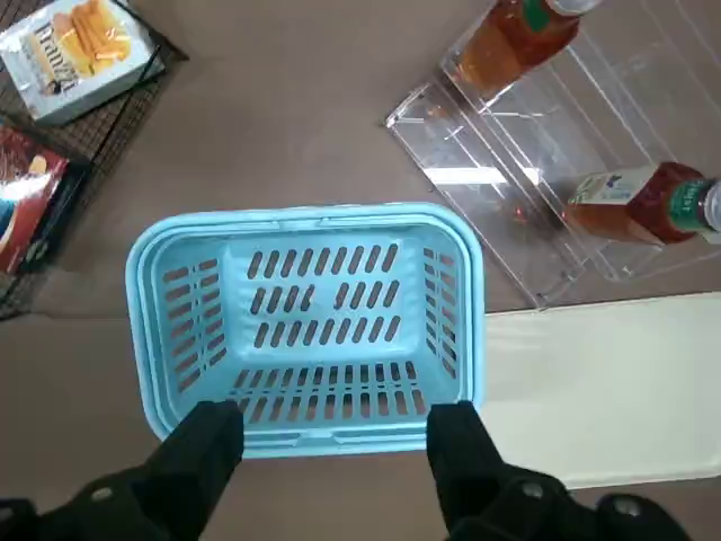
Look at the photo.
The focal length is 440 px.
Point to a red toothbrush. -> No red toothbrush in this image
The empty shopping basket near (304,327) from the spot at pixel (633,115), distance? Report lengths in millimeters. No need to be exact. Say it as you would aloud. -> Four hundred ninety-seven millimetres
